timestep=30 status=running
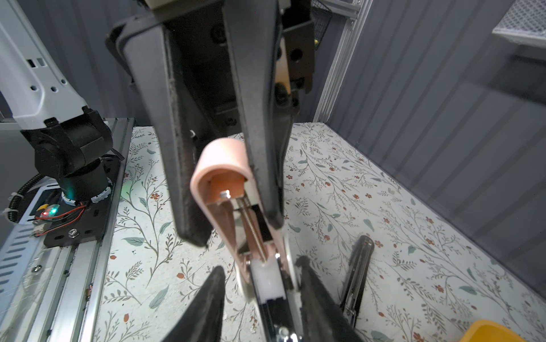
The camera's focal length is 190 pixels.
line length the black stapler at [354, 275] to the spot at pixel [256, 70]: 34.0 cm
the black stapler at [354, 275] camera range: 30.4 cm
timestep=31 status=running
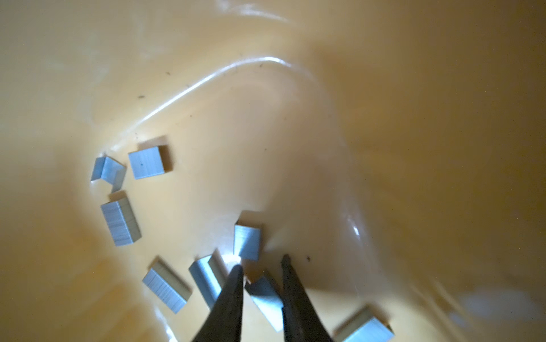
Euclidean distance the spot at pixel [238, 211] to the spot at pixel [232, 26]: 7.5 cm
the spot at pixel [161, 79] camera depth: 8.7 cm
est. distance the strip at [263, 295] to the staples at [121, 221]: 8.3 cm
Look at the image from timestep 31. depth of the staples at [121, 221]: 10.3 cm
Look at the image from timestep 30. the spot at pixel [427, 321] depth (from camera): 29.5 cm
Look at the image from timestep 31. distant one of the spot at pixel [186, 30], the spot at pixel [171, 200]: The spot at pixel [171, 200]
